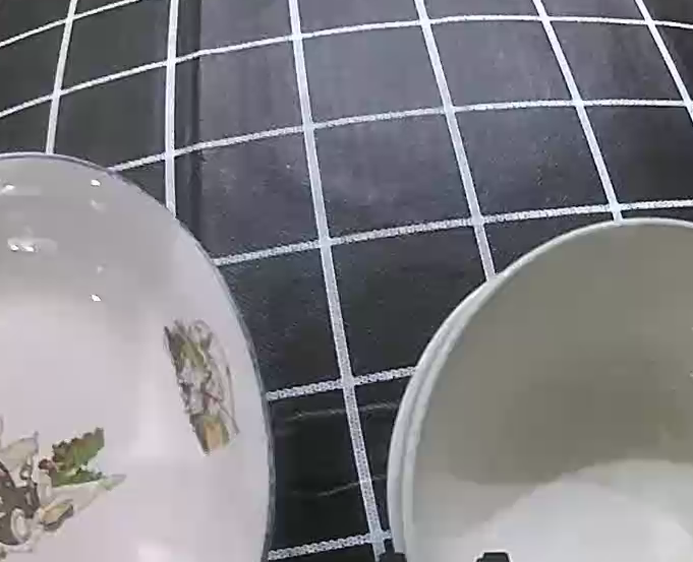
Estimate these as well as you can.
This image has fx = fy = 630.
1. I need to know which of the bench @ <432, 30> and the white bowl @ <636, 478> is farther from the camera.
bench
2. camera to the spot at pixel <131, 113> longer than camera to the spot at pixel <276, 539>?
yes
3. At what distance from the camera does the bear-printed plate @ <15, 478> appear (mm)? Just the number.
174
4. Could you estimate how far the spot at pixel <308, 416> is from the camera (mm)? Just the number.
187
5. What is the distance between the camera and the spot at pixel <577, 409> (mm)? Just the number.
158
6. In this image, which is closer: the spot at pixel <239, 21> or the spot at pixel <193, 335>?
spot at pixel <193, 335>
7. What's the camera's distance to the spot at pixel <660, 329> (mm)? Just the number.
149
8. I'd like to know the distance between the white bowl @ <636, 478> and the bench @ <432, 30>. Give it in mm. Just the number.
187
